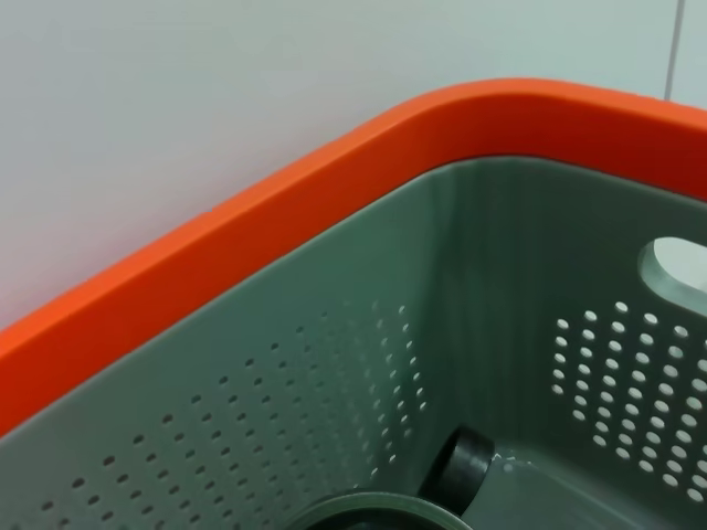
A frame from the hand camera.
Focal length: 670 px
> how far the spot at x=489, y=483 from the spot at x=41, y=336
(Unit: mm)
222
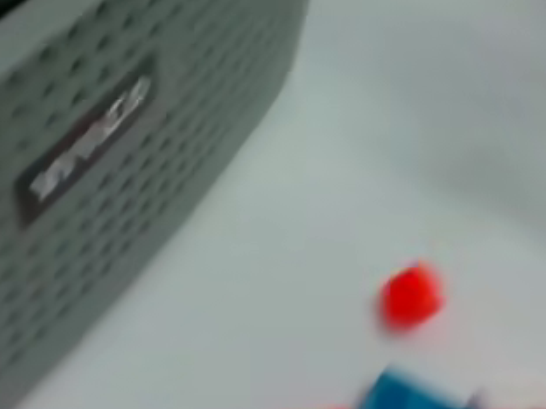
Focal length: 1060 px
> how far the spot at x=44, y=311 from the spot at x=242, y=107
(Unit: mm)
113
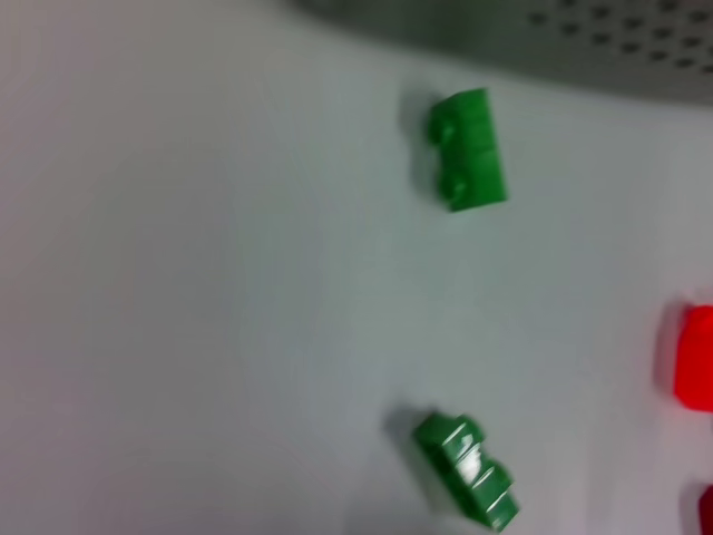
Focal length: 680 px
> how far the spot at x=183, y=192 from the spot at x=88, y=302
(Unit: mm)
34
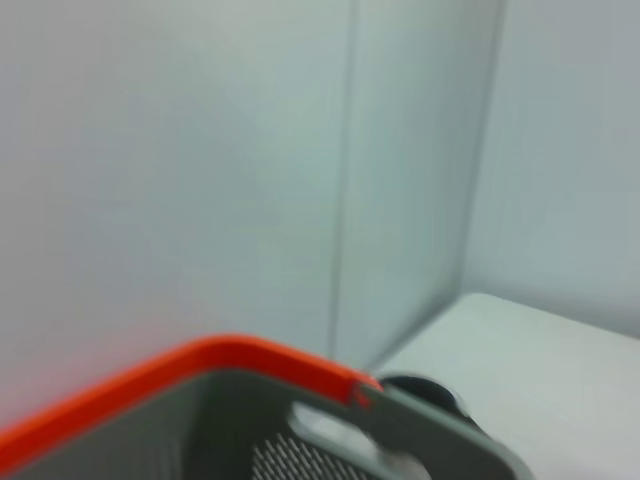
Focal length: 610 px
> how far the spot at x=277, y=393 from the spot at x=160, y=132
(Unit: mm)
196
